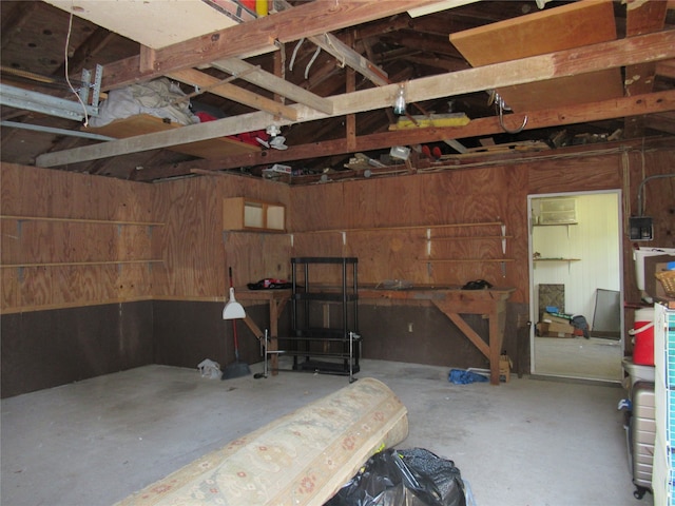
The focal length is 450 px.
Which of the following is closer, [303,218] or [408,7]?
[408,7]

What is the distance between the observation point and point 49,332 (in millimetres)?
5152

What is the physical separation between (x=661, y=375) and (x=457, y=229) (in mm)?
3860

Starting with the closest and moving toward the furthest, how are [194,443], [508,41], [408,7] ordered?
1. [408,7]
2. [508,41]
3. [194,443]

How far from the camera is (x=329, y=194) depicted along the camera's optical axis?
678 cm

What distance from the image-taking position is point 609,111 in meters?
3.48

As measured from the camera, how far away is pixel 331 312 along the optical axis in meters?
6.77

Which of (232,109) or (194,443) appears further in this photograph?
(232,109)

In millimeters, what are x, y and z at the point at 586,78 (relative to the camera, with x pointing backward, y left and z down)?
(-2945, -1641, -1148)

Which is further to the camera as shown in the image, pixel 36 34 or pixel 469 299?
pixel 469 299

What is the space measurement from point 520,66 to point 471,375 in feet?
11.7

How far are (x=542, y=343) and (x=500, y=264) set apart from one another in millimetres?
2643

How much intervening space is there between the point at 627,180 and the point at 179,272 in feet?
18.2

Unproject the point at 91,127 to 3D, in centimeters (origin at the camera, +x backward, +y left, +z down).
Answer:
(-367, 202, -103)

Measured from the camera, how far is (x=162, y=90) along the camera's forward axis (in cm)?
346

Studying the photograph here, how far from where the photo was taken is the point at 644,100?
332 centimetres

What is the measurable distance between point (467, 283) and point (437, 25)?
293 cm

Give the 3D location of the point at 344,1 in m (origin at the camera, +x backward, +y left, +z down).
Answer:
(-2.04, -0.03, -1.14)

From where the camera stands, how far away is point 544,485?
280 centimetres

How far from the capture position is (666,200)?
470cm

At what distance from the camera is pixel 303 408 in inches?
105

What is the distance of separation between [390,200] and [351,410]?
13.1 feet

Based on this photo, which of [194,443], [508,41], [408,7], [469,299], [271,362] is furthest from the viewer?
[271,362]
